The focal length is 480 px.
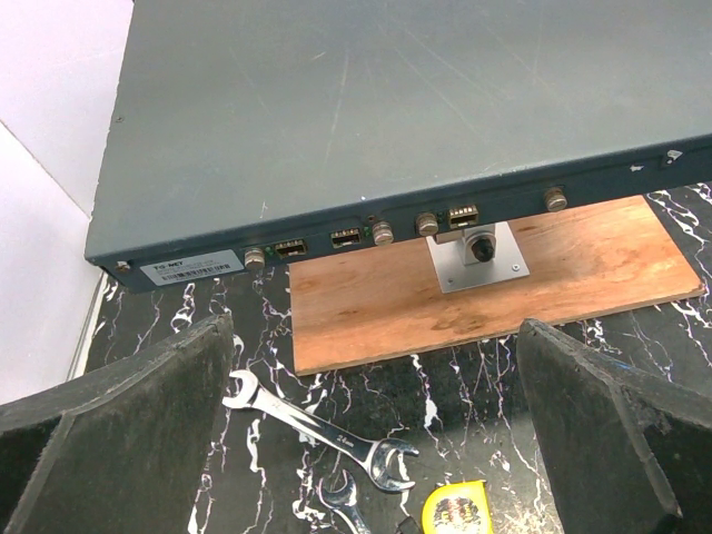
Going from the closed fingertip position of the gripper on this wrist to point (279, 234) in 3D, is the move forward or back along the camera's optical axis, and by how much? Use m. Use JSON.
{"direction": "forward", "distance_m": 0.096}

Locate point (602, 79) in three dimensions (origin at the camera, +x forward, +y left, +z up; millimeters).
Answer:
(252, -133, 101)

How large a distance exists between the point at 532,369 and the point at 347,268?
445 millimetres

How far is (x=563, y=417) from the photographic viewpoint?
0.366 ft

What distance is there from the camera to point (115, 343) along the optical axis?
1.913 ft

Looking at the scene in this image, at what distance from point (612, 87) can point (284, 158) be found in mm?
178

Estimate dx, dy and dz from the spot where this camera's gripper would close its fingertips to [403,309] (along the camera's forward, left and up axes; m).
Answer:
(0.379, -0.047, -0.028)

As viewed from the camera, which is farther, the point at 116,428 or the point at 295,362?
the point at 295,362

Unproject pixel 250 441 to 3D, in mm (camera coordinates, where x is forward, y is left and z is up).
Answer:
(482, 104, -173)

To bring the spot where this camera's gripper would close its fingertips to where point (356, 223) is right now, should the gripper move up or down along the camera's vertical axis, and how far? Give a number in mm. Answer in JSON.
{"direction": "up", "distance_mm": 42}

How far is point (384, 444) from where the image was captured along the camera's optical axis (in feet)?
1.479

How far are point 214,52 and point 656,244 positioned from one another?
49.0cm

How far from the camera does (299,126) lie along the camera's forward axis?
0.873ft

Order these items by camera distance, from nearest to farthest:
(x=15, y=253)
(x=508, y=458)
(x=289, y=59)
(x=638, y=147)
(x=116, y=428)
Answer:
1. (x=116, y=428)
2. (x=638, y=147)
3. (x=289, y=59)
4. (x=508, y=458)
5. (x=15, y=253)

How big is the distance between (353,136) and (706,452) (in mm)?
221

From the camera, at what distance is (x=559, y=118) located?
24.1 centimetres

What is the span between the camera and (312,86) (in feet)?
0.929

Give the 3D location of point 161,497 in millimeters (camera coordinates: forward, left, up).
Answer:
(104, 41, -50)

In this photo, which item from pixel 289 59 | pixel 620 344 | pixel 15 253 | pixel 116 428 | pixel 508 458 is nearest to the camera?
pixel 116 428

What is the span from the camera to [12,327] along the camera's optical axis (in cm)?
55.2

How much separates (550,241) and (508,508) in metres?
0.294

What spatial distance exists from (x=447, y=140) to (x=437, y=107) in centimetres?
2.6

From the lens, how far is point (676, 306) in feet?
1.596

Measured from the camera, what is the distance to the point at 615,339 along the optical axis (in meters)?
0.477

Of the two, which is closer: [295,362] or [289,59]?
[289,59]

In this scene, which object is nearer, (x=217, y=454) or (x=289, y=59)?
(x=289, y=59)

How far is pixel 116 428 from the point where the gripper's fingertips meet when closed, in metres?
0.079
